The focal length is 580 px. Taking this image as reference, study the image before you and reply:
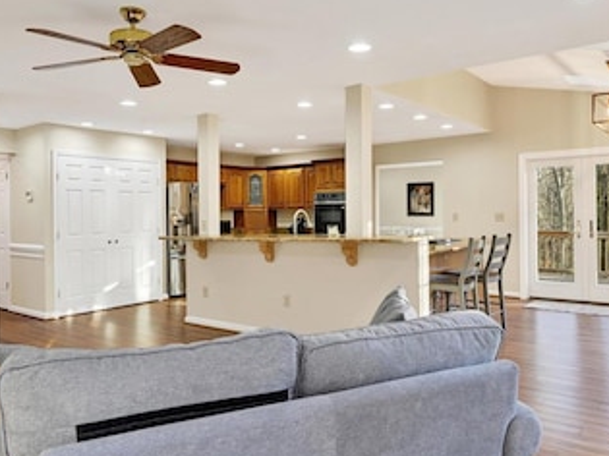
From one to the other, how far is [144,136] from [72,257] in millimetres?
1900

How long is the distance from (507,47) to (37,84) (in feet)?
11.7

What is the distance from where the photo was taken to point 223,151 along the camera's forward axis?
10.1m

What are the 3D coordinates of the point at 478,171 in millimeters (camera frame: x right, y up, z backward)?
(2439, 807, -8116)

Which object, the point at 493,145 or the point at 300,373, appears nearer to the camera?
the point at 300,373

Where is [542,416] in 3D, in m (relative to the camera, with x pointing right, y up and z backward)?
(1.39, -1.10, -3.41)

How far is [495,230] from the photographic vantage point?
314 inches

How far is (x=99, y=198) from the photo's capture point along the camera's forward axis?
23.5 ft

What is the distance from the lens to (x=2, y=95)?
5.01 metres

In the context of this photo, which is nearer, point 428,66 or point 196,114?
point 428,66

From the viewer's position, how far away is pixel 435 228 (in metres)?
8.61

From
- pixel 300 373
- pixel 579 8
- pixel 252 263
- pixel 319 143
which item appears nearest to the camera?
pixel 300 373

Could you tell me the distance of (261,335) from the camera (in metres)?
1.56

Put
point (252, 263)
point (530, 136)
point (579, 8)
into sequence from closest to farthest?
1. point (579, 8)
2. point (252, 263)
3. point (530, 136)

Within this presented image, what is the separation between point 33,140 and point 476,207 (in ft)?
19.2

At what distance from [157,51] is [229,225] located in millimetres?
7511

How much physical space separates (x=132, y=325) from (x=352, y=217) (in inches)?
110

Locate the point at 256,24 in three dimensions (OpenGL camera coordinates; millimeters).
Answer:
(-277, 1164, -3257)

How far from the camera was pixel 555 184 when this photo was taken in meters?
7.55

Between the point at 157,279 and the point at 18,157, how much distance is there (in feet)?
7.68

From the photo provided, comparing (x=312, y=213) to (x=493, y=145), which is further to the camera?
(x=312, y=213)

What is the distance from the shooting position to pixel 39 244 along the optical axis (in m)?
6.78

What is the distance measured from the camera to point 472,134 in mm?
8088
